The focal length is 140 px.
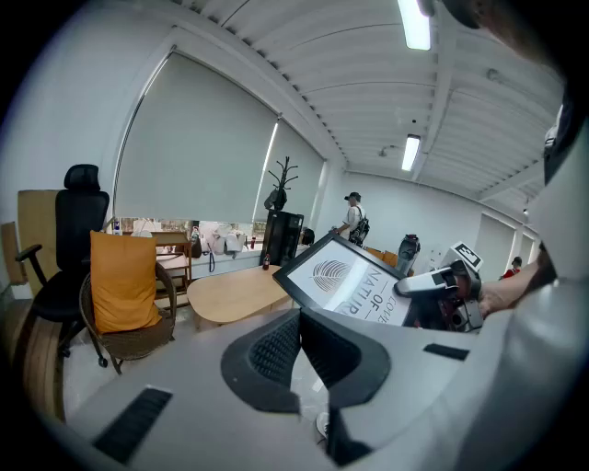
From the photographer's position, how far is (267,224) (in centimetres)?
198.1

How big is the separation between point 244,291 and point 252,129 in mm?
1996

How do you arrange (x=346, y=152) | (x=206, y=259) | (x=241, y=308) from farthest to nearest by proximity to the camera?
(x=346, y=152), (x=206, y=259), (x=241, y=308)

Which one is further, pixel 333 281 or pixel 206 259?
pixel 206 259

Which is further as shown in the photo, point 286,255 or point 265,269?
point 286,255

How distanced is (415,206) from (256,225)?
154.46 inches

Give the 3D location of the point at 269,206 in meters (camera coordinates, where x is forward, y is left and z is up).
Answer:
(1.751, 0.357, 0.399)

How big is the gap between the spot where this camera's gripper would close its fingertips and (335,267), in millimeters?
139

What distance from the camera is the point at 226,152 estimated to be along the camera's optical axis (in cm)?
144.2

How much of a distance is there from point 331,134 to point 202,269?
11.115ft

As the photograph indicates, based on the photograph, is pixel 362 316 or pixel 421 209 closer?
pixel 362 316

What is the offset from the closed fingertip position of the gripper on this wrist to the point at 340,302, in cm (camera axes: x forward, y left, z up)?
(8.2, -5.8, -4.4)

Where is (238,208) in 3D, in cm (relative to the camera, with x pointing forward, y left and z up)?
(183.9, 81.1, 40.6)

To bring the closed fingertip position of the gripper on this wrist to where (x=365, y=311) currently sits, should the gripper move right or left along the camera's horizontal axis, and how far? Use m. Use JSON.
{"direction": "right", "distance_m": 0.094}

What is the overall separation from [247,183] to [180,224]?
39.63 inches

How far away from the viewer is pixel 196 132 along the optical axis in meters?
1.087

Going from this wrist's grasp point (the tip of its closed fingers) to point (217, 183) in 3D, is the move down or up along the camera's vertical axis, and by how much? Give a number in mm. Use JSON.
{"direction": "up", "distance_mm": 708}

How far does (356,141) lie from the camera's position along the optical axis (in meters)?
2.512

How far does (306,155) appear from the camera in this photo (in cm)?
261.5

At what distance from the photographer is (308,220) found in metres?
3.447

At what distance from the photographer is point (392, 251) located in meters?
3.322

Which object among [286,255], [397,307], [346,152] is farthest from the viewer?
[346,152]

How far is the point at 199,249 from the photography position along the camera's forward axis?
1335mm

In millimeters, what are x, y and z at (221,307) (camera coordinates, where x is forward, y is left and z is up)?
(713, 446, -417)

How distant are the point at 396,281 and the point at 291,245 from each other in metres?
1.877

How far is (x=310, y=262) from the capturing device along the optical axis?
249 millimetres

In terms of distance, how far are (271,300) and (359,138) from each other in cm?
325.4
